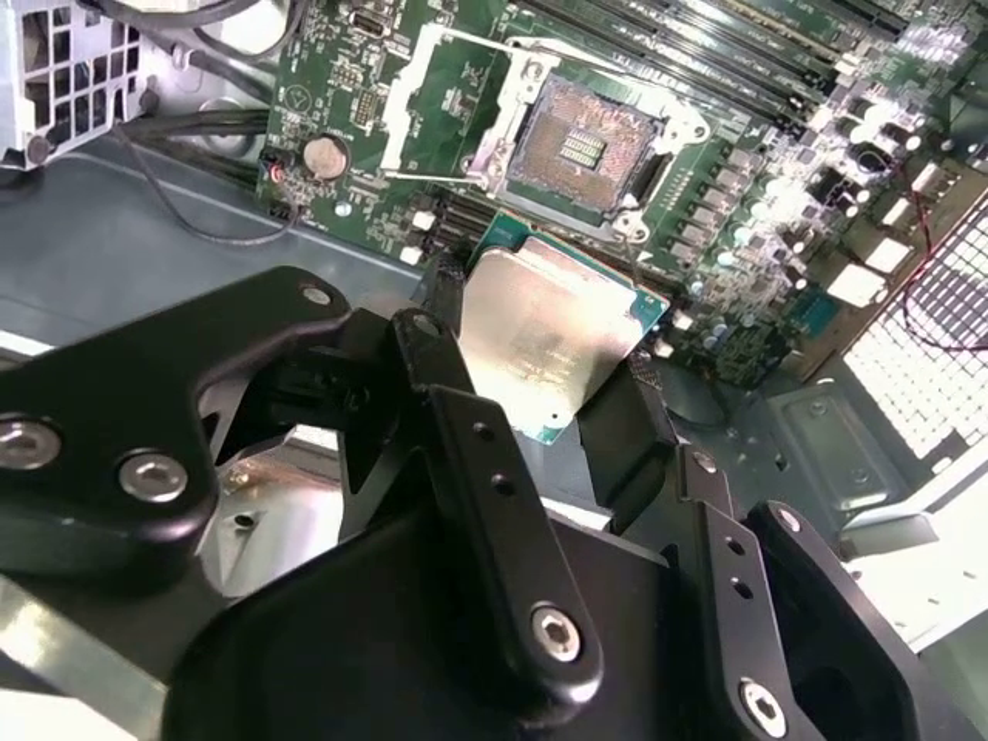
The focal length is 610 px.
Compute the norm of the vector from the cpu cover at (x=443, y=90) to the coin battery at (x=321, y=153). Reply in plain English.
=> Estimated: 66 mm.
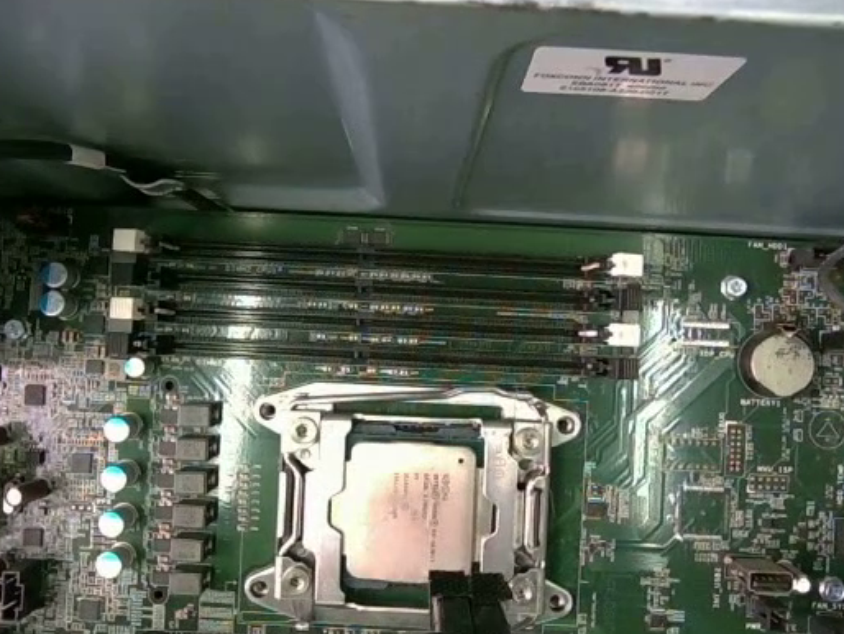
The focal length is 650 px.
Compute the norm of the vector from the round silver coin battery at (x=780, y=362) to the large central cut-out at (x=406, y=513). Reply in plain English.
=> Estimated: 125 mm.
